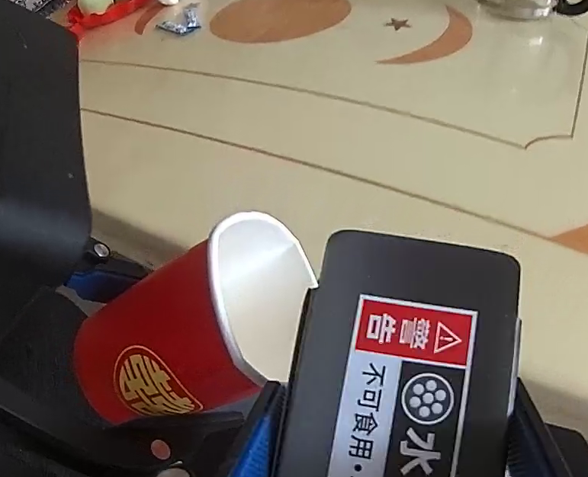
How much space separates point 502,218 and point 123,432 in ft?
1.019

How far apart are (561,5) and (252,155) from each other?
18.61 inches

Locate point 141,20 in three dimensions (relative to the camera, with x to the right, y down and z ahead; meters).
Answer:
(-0.276, -0.370, 0.715)

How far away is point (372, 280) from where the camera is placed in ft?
0.352

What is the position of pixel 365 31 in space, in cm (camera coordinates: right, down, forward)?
(8.2, -26.8, 56.0)

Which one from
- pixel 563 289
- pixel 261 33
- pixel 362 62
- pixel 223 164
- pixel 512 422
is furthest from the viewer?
pixel 261 33

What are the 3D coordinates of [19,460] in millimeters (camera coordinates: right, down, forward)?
(-79, 57, 102)

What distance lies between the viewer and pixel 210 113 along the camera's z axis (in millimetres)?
487

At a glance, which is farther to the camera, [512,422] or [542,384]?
[542,384]

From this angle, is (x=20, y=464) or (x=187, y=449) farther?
(x=187, y=449)

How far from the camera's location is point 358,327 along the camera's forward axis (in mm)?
104

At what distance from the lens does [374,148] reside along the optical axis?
1.350 feet

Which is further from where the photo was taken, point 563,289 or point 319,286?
point 563,289

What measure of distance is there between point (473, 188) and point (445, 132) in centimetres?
7.6

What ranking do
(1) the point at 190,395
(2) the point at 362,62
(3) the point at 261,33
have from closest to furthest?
(1) the point at 190,395 → (2) the point at 362,62 → (3) the point at 261,33

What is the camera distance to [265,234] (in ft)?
0.519

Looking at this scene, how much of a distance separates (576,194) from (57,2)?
77.76 inches

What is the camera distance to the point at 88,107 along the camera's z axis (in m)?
0.558

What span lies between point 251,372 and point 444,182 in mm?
295

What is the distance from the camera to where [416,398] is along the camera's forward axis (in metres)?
0.094

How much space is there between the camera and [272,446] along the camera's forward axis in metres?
0.097

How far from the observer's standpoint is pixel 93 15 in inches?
28.31

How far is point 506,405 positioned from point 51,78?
0.116 metres
